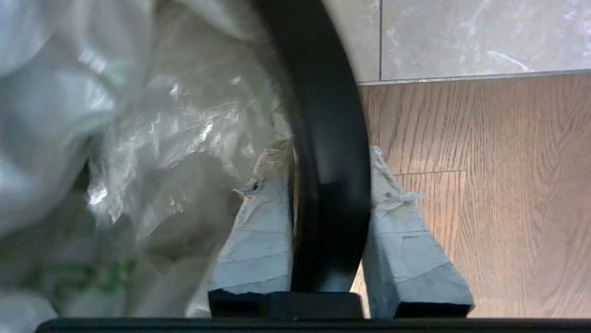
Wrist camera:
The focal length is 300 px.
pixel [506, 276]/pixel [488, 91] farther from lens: pixel [506, 276]
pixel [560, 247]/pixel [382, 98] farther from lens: pixel [560, 247]
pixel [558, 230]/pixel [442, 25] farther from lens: pixel [558, 230]
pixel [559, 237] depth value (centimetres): 45.9
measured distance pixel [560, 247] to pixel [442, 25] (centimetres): 39.3
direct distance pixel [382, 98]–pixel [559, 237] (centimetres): 36.2
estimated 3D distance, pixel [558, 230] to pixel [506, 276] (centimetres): 10.5
